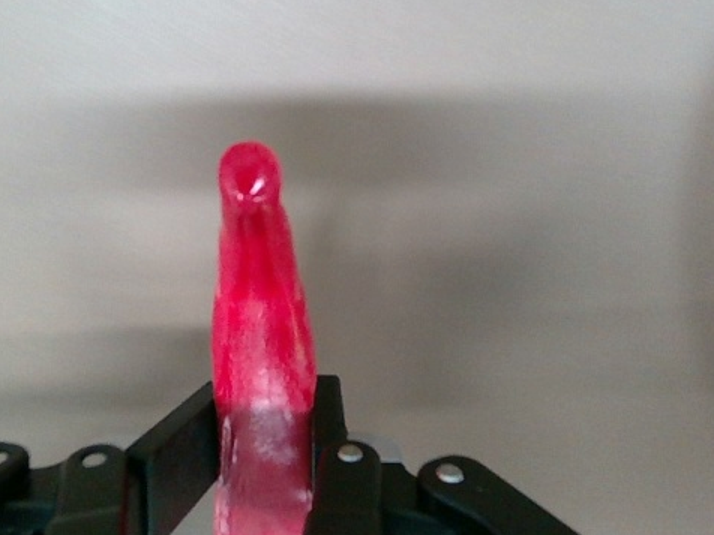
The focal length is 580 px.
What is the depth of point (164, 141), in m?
0.182
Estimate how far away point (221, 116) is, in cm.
18.1
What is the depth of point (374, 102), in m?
0.183
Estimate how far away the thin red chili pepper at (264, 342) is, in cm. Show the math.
Actual size ≈ 2.4 cm
Edges: (212, 342), (312, 342)
Apparent size = 312 − 212 = 100 px
Depth = focal length × actual size / apparent size = 580 × 2.4 / 100 = 13.9 cm
